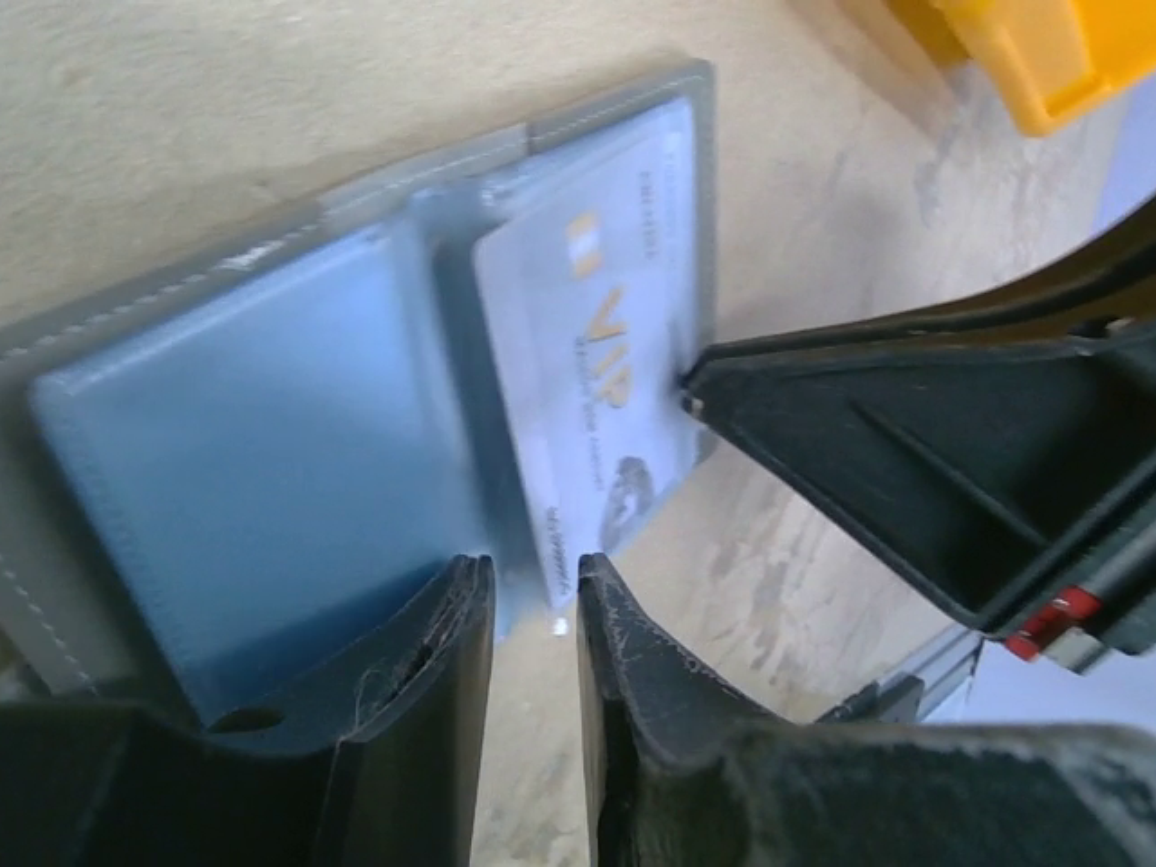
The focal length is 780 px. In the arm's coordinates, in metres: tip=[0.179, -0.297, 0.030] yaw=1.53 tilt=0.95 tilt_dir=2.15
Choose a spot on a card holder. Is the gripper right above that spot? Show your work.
Card holder: at (33, 428)
Where the gripper would land: (506, 560)
Offset right in the image: about -0.071 m
Offset up in the image: about 0.043 m
Image right, in the arm's axes = (cos(yaw), sin(yaw)) = (cos(1.53), sin(1.53)) = (0.041, 0.999)
Image up, in the arm's axes = (-sin(yaw), cos(yaw)) = (-0.999, 0.041)
Move = offset right * image right + offset up * image up = -0.071 * (0.041, 0.999) + 0.043 * (-0.999, 0.041) = (-0.046, -0.069) m
Target = tip + move = (0.179, -0.297) + (-0.046, -0.069) = (0.133, -0.366) m
Distance to move = sqrt((-0.046)^2 + (-0.069)^2) = 0.083 m
Lined up (within 0.02 m)? 0.083 >= 0.02, so no
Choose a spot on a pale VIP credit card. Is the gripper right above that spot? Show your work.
Pale VIP credit card: at (586, 262)
Where the gripper would land: (506, 560)
Offset right in the image: about 0.017 m
Offset up in the image: about 0.056 m
Image right, in the arm's axes = (cos(yaw), sin(yaw)) = (cos(1.53), sin(1.53)) = (0.041, 0.999)
Image up, in the arm's axes = (-sin(yaw), cos(yaw)) = (-0.999, 0.041)
Move = offset right * image right + offset up * image up = 0.017 * (0.041, 0.999) + 0.056 * (-0.999, 0.041) = (-0.055, 0.019) m
Target = tip + move = (0.179, -0.297) + (-0.055, 0.019) = (0.124, -0.278) m
Distance to move = sqrt((-0.055)^2 + 0.019^2) = 0.058 m
Lined up (within 0.02 m)? 0.058 >= 0.02, so no
